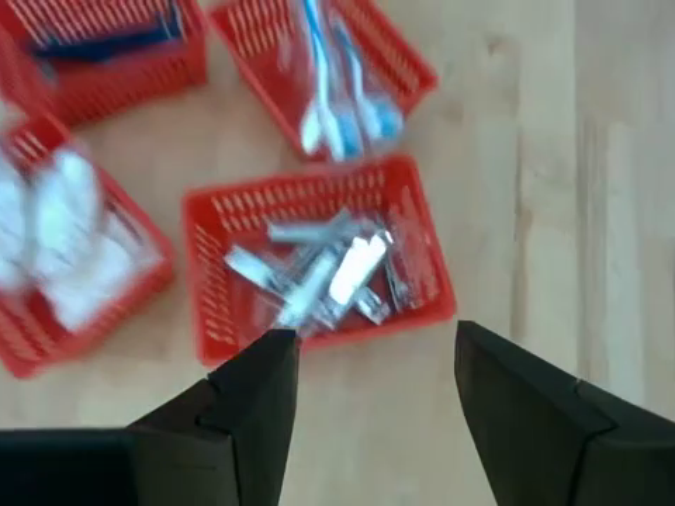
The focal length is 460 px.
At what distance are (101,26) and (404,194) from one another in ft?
0.99

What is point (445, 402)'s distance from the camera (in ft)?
1.02

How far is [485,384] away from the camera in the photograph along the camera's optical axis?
0.287 feet

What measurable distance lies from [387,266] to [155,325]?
171 mm

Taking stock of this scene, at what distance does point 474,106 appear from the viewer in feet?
1.27

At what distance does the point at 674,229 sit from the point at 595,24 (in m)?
0.20

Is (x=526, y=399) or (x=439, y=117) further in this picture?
(x=439, y=117)

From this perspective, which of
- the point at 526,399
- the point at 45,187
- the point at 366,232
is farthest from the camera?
the point at 366,232

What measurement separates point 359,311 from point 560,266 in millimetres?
157

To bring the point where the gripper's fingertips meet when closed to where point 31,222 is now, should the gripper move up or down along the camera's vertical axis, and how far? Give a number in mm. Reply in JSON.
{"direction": "up", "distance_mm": 39}

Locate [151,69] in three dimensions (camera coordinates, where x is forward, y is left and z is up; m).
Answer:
(0.340, 0.140, 0.138)

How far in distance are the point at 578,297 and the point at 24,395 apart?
397mm

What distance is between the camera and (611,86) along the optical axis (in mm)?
398

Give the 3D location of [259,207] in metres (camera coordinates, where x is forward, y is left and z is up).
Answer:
(0.316, 0.054, 0.032)

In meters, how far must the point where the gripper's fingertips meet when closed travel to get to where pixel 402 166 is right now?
0.21

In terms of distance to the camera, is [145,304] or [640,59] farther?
[640,59]

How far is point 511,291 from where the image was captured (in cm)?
33.7

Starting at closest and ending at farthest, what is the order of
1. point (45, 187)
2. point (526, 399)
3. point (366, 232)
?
point (526, 399) → point (45, 187) → point (366, 232)

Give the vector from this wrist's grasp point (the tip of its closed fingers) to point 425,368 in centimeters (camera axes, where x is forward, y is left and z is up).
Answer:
(20.7, -5.2, -6.0)

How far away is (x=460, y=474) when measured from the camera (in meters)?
0.30

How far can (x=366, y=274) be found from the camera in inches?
12.75

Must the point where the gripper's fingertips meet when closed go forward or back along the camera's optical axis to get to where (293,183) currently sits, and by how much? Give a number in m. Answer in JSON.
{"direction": "forward", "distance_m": 0.193}

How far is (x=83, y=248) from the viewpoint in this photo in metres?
0.28

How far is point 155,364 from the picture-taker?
12.23 inches

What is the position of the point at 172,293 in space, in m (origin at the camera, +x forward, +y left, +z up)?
(0.327, 0.119, -0.029)

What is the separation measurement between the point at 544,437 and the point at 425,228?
0.753ft

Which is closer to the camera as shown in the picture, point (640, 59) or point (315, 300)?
point (315, 300)
